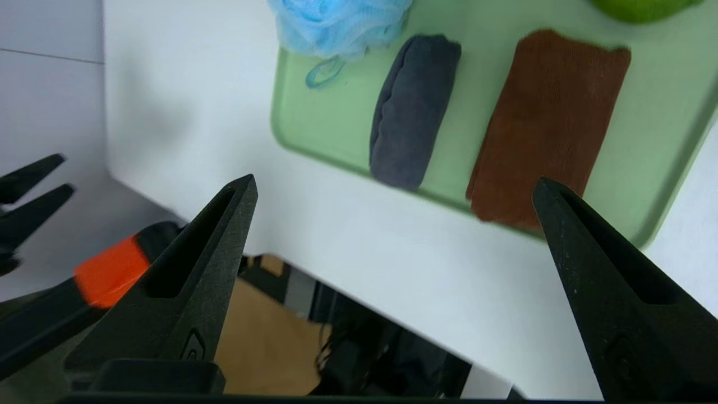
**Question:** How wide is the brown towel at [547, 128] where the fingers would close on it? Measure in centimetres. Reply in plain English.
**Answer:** The brown towel at [547, 128] is approximately 7.6 cm in width.

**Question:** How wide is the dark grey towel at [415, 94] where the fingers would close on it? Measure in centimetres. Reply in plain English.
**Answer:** The dark grey towel at [415, 94] is approximately 5.8 cm in width.

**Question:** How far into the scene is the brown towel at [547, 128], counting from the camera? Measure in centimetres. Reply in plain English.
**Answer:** The range from the camera to the brown towel at [547, 128] is 24.7 cm.

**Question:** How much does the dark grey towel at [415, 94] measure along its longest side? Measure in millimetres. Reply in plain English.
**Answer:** The span of the dark grey towel at [415, 94] along its longest direction is 125 mm.

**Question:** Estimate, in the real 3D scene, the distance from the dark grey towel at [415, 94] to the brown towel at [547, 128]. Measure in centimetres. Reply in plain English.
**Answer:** The dark grey towel at [415, 94] and the brown towel at [547, 128] sit about 10.1 cm from each other.

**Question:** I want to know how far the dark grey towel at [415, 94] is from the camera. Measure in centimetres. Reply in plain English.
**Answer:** The estimated depth of the dark grey towel at [415, 94] from the camera is 29.2 cm.

